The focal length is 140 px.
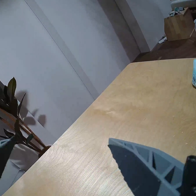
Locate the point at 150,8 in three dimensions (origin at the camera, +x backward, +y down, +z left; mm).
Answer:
(-2442, -1545, -947)

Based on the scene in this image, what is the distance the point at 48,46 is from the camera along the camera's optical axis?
1585 mm

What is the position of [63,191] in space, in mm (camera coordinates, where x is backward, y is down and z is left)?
(-355, 257, 85)

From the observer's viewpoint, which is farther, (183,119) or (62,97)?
(62,97)

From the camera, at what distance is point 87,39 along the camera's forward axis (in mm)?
1699

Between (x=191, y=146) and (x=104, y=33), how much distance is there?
6.815 feet

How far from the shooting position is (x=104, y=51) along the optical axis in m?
1.879

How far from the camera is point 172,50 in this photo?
214.1 cm

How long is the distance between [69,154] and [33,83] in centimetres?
129.0

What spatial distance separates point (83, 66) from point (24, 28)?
2.611 feet

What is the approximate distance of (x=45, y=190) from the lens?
380 millimetres

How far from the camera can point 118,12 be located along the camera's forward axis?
2246mm

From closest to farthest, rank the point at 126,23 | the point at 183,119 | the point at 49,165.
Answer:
1. the point at 183,119
2. the point at 49,165
3. the point at 126,23

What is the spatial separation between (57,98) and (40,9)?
3.364 ft

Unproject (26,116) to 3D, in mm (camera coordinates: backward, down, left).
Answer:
(-1330, 191, 721)

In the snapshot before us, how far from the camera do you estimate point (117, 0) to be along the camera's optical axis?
2.133 m

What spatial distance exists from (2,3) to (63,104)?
4.465 feet

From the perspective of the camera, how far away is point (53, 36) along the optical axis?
1.564m

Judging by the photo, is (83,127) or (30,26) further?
(30,26)

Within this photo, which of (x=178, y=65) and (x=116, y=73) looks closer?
(x=178, y=65)

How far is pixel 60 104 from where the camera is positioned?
5.796ft

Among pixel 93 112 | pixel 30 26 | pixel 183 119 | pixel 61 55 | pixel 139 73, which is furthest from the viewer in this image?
pixel 61 55

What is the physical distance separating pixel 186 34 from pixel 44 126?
2449 millimetres
